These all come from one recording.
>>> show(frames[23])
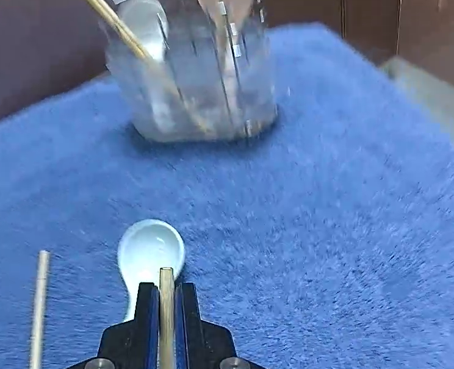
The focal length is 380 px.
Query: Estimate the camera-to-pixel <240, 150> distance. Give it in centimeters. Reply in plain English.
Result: Pixel <240, 150> is at a depth of 33.6 cm.
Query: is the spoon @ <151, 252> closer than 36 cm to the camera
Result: yes
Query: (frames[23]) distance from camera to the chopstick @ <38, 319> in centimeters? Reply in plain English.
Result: Measured from the camera, the chopstick @ <38, 319> is 24.1 cm away.
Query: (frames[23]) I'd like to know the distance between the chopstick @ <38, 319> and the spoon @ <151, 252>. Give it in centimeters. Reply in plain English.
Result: Measured point to point, the chopstick @ <38, 319> and the spoon @ <151, 252> are 10.2 cm apart.
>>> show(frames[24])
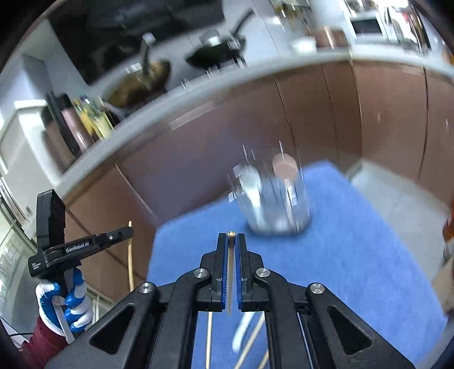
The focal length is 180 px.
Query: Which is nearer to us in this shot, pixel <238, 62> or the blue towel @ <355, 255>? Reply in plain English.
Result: Between the blue towel @ <355, 255> and pixel <238, 62>, the nearer to the camera turns out to be the blue towel @ <355, 255>.
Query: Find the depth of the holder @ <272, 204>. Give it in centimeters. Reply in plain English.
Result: The camera is separated from the holder @ <272, 204> by 31.9 cm.
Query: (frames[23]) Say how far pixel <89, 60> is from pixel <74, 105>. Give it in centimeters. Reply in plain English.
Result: Going straight from pixel <89, 60> to pixel <74, 105> covers 11.9 cm.
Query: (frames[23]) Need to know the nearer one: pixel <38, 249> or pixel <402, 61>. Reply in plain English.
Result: Of pixel <38, 249> and pixel <402, 61>, the shallower in depth is pixel <38, 249>.
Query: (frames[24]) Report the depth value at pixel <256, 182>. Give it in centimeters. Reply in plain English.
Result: Pixel <256, 182> has a depth from the camera of 34.4 cm.
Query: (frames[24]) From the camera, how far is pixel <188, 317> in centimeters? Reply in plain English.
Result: Relative to the camera, pixel <188, 317> sits at a depth of 4.9 cm.
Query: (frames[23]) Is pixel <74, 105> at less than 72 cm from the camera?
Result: yes
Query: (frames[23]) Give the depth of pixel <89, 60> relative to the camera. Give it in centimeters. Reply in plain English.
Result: From the lens, pixel <89, 60> is about 50.7 cm away.
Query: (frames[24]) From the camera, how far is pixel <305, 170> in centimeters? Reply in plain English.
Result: Pixel <305, 170> appears at a camera distance of 47.9 cm.
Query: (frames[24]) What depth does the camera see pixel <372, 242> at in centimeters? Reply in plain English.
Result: Pixel <372, 242> has a depth from the camera of 24.0 cm.
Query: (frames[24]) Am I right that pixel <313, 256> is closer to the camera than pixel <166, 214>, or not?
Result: yes
